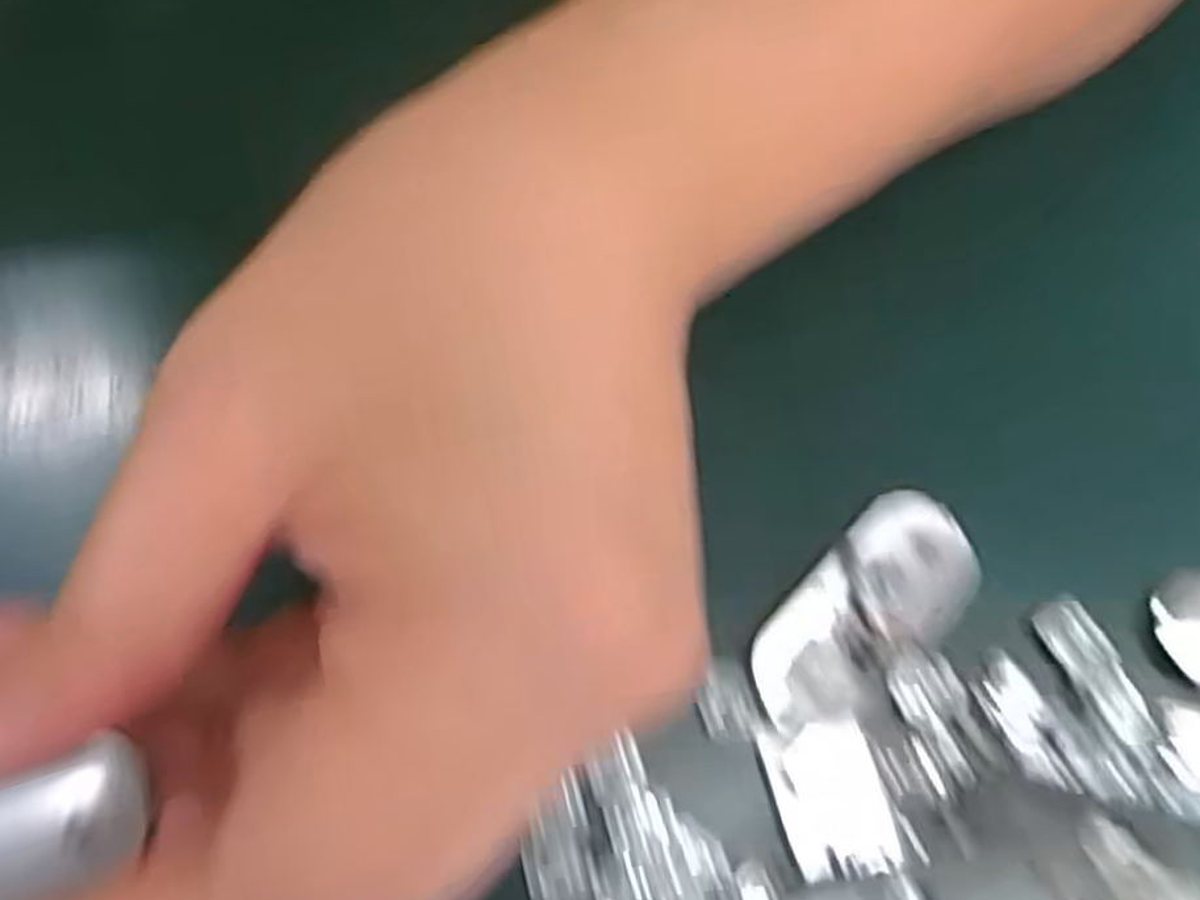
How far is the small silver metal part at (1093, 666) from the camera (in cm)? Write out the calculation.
Opposite edges: (1050, 602), (1144, 751)
Actual span ≈ 3.1 cm
Span in pixels = √((1144 - 1050)² + (751 - 602)²) = 176 px
Focal length ≈ 1030 px
Distance from the camera = focal length · actual span / span in pixels = 1030 · 3.1 / 176 = 18.1 cm
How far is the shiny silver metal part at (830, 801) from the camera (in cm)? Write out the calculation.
Opposite edges: (809, 722), (856, 878)
Actual span ≈ 2.8 cm
Span in pixels = √((856 - 809)² + (878 - 722)²) = 163 px
Distance from the camera = focal length · actual span / span in pixels = 1030 · 2.8 / 163 = 17.7 cm
